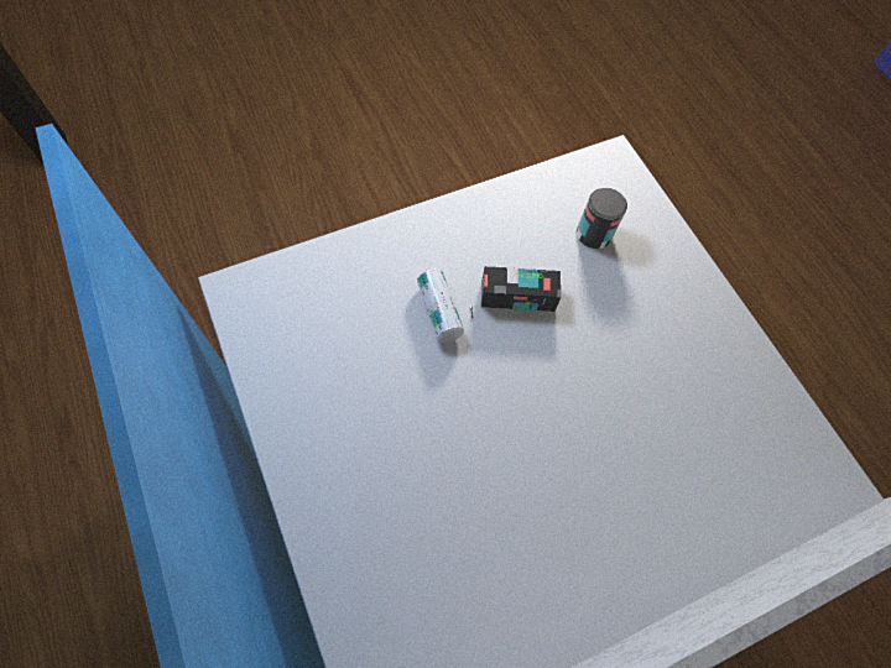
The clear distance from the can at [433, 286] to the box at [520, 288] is 5.2 centimeters.
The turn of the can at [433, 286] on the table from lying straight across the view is 72°.
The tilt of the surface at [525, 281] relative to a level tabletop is 0°.
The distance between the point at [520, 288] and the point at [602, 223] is 20.5 centimeters.
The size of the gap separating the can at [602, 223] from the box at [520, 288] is 11.5 centimeters.
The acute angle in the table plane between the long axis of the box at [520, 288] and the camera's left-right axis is 3°.
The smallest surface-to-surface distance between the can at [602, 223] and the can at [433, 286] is 29.3 centimeters.
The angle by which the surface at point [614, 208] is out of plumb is 89°.
